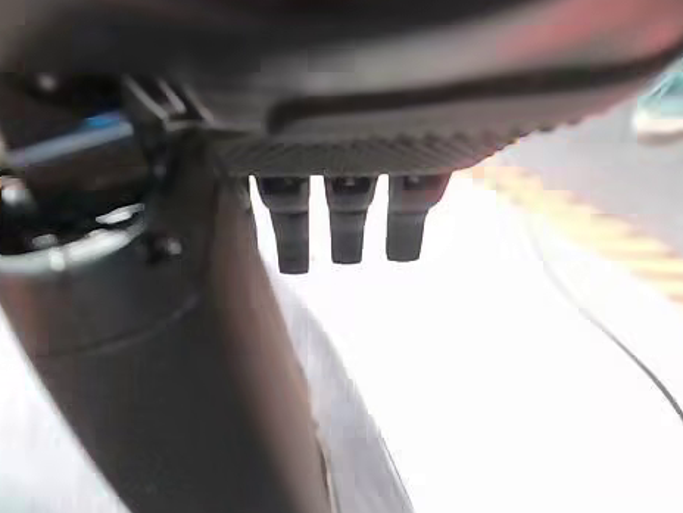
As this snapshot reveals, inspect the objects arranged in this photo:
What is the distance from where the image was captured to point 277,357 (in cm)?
7.2

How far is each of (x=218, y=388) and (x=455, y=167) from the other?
5.4 centimetres

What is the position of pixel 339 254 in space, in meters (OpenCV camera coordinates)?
(-0.001, 0.000, 0.153)

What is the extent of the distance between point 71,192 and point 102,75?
0.046 feet

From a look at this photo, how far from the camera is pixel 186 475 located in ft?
0.21

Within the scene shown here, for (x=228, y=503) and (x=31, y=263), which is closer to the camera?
(x=31, y=263)

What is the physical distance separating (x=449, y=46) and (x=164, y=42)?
3.0cm

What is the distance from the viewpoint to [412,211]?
13.1 centimetres

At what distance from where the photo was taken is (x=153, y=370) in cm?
5.6

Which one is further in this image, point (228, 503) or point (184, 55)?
point (228, 503)

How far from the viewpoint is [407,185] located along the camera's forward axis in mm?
119

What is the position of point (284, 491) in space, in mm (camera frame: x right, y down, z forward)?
(-10, 43, 76)

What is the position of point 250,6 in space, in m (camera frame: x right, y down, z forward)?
(-0.009, -0.024, 0.045)

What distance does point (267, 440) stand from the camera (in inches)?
2.76

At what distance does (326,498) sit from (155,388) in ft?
0.18

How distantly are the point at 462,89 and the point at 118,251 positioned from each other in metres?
0.04

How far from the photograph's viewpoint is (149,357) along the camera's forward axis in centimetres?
5.5

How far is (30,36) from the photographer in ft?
0.15

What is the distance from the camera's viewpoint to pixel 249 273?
65 millimetres
